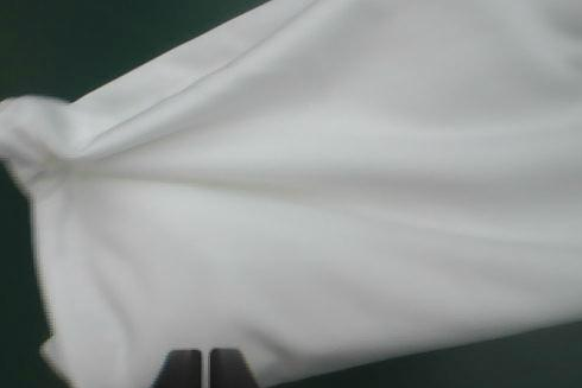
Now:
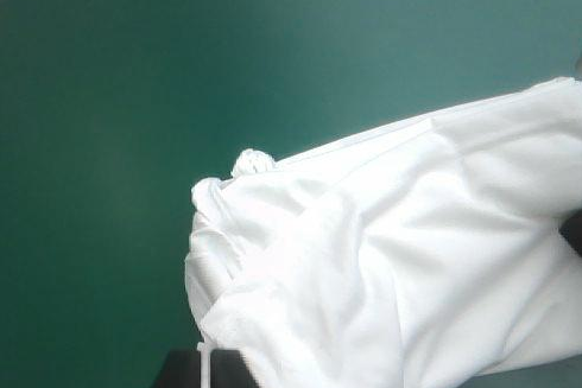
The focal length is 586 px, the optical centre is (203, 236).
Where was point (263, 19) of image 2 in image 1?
out of view
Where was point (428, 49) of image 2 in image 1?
out of view
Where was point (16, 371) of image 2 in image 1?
out of view
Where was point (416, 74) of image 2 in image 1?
out of view
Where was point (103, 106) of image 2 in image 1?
out of view
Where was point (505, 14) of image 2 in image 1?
out of view
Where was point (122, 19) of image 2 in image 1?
out of view
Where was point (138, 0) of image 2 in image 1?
out of view
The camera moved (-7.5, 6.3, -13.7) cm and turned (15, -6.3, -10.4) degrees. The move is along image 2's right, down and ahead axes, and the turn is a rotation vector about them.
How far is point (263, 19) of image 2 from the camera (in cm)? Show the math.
Match in image 1: out of view, so can't triangulate
Depth ≈ 44.4 cm
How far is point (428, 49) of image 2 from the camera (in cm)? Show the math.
Match in image 1: out of view, so can't triangulate
Depth ≈ 39.4 cm
